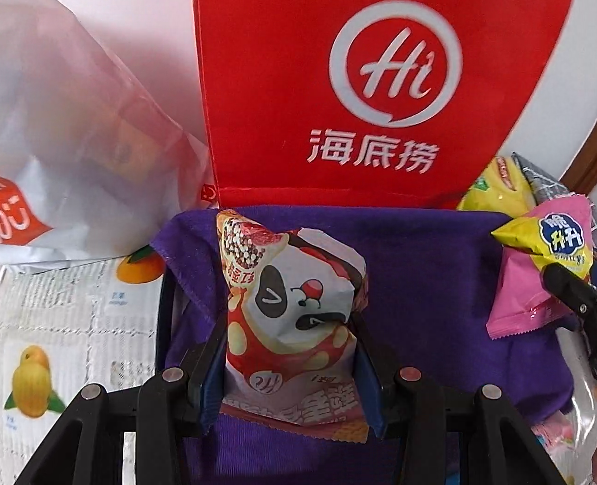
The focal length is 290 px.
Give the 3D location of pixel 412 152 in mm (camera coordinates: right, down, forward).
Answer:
(82, -64, 185)

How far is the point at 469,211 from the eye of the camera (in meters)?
0.24

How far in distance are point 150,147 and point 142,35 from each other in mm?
124

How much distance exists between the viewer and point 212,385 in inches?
2.91

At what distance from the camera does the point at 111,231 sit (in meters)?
0.17

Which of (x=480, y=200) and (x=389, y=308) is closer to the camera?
(x=389, y=308)

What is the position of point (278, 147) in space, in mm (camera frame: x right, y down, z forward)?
(-13, -62, 178)

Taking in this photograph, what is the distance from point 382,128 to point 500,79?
96mm

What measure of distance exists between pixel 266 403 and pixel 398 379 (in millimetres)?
46

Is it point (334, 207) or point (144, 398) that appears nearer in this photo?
point (144, 398)

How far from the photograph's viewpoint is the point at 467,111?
155 mm

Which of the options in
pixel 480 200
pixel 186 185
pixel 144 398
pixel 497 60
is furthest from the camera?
pixel 480 200

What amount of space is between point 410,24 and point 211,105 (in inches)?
4.80

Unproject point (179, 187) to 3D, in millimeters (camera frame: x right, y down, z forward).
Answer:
(-96, -44, 212)

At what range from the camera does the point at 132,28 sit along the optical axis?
0.17 metres

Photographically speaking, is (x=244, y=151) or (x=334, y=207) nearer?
(x=244, y=151)

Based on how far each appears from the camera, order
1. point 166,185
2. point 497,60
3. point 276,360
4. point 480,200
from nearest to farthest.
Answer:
point 276,360 < point 497,60 < point 166,185 < point 480,200

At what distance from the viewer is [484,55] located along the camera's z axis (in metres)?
0.12

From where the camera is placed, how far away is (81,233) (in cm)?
15.6

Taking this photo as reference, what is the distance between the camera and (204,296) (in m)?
0.19

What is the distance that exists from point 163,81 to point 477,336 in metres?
0.37

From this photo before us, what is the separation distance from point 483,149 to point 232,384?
0.750ft

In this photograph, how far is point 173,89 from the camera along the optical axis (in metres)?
0.23
